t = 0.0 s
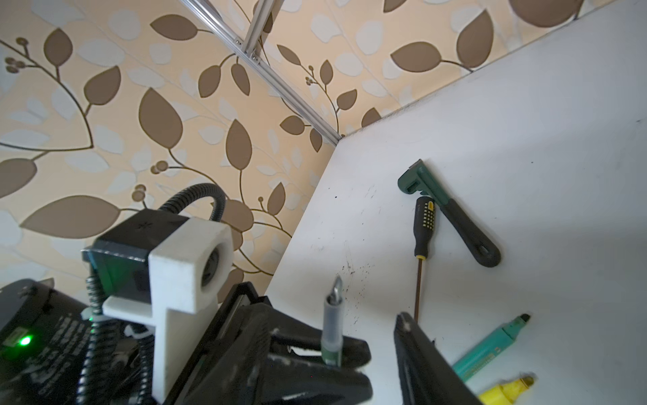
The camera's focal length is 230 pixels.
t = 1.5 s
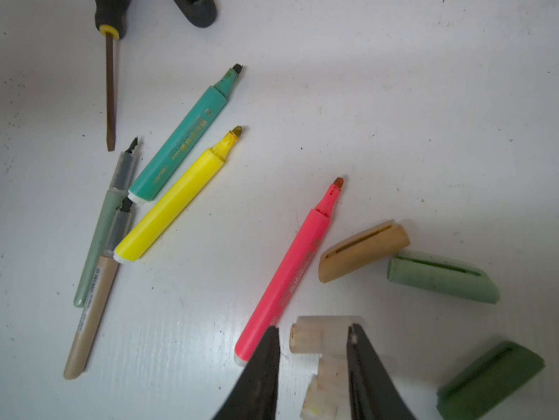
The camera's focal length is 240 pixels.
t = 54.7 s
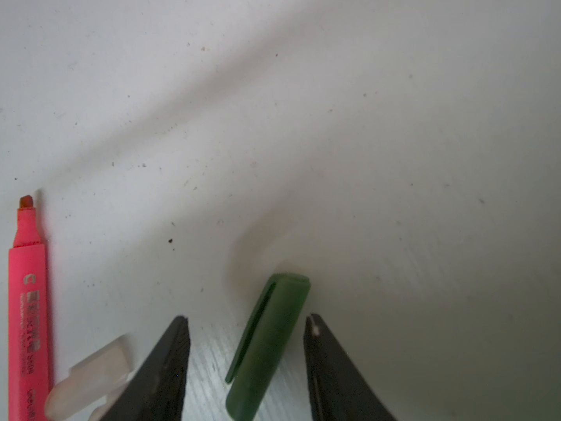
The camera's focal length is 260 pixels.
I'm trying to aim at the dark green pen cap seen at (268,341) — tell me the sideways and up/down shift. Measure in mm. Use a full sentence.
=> The planar move that aligns the end effector with the dark green pen cap seen at (268,341) is 9 millimetres right and 13 millimetres down.
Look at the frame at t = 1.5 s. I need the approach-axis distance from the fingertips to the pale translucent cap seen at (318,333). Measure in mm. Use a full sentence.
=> Along where the gripper points, the separation between its tips and the pale translucent cap seen at (318,333) is 34 millimetres.
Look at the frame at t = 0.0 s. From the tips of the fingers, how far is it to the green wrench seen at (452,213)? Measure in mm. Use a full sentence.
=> From the fingertips, the distance to the green wrench seen at (452,213) comes to 284 millimetres.
